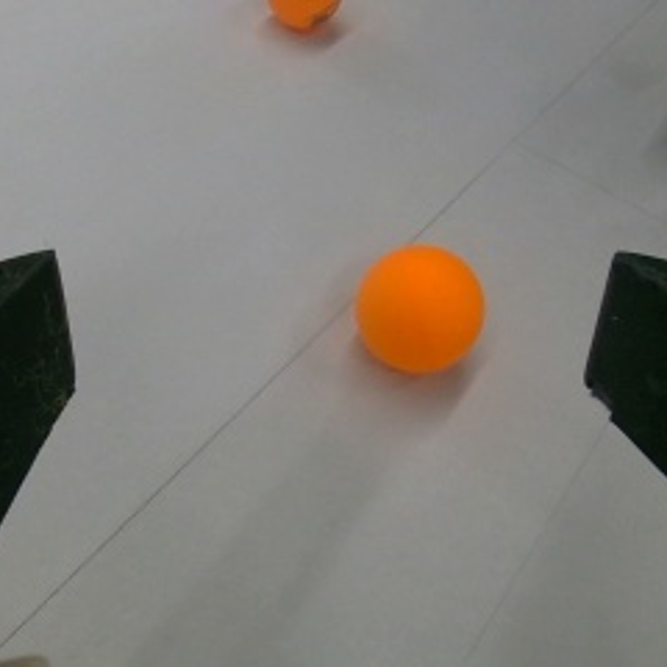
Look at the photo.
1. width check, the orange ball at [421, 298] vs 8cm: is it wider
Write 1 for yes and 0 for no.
0
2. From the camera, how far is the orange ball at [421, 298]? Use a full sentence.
In this image, the depth of the orange ball at [421, 298] is roughly 17.6cm.
